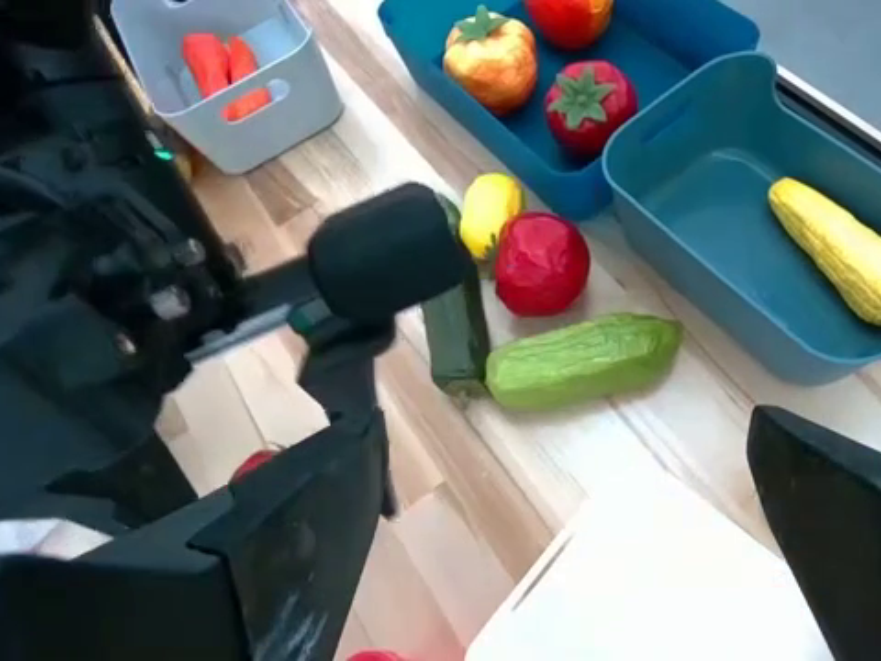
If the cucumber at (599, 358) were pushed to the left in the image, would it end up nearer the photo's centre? Yes
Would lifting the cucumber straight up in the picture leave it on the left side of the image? No
